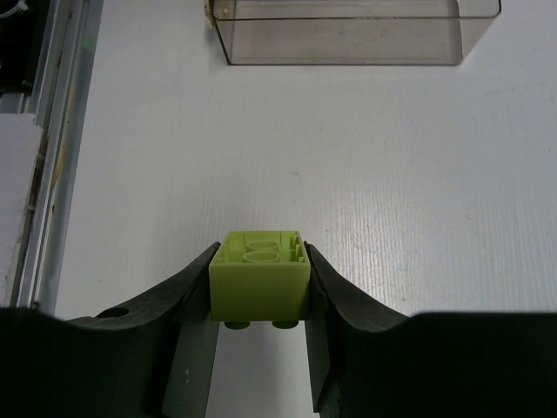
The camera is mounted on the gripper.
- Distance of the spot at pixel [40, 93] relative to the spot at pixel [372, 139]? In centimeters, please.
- 32.6 cm
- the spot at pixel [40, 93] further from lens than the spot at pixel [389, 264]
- yep
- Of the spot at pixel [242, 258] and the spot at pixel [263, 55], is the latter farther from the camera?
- yep
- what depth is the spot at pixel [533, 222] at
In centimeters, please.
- 28.2 cm
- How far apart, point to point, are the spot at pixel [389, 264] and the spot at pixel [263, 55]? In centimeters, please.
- 22.2 cm
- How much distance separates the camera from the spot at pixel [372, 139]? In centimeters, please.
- 30.6 cm
